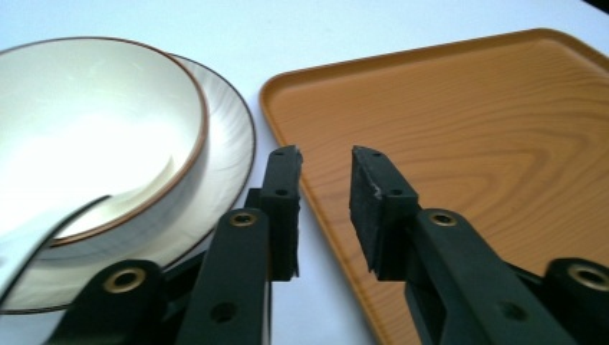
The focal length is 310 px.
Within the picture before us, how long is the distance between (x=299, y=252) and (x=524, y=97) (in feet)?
0.850

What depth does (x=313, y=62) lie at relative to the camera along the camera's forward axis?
0.281m

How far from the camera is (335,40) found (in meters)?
0.305

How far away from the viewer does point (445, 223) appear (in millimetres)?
73

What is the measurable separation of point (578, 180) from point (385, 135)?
5.76 inches

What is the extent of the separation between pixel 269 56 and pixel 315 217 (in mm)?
165

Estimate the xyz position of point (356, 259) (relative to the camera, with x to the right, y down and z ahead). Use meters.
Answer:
(0.030, 0.049, 0.175)

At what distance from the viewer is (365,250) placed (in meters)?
0.093

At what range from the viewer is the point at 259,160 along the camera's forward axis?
0.692 ft

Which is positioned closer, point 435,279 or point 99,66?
point 435,279

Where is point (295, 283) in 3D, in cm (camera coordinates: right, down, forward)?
(-0.4, 5.9, 16.4)

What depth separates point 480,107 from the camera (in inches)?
10.45

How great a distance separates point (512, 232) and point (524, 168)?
0.063 metres

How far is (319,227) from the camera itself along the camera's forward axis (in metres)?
0.180

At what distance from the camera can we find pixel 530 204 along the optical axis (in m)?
0.208

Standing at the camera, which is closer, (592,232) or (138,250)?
(138,250)

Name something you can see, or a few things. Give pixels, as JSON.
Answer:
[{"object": "bowl", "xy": [92, 130]}]

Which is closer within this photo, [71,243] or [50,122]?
[71,243]
